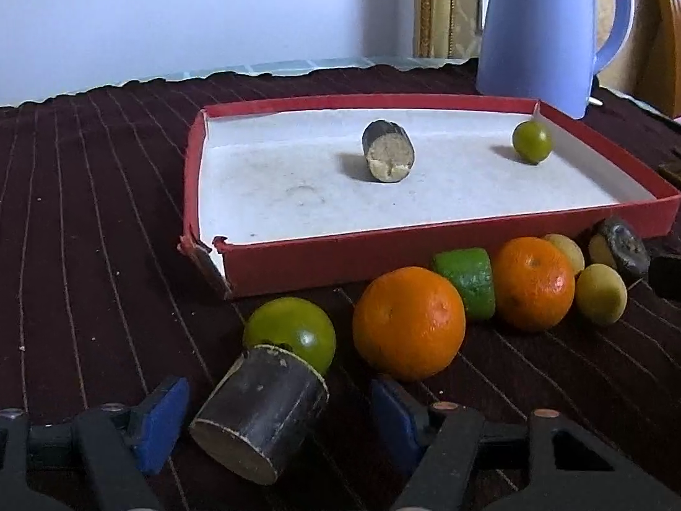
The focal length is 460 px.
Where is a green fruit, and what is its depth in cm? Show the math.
Pixel: (291, 323)
Opposite edges: (251, 315), (335, 346)
Span in pixels = √((335 − 251)² + (346 − 315)²) = 90 px
Physical span ≈ 3.2 cm
Depth = focal length × physical span / span in pixels = 460 × 3.2 / 90 = 16.4 cm
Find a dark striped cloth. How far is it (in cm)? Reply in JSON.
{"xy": [10, 264], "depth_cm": 23.7}
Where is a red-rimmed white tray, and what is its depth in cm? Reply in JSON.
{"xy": [285, 208], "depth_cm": 27.3}
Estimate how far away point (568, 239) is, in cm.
20.2
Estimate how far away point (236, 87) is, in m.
0.506
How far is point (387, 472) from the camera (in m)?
0.138
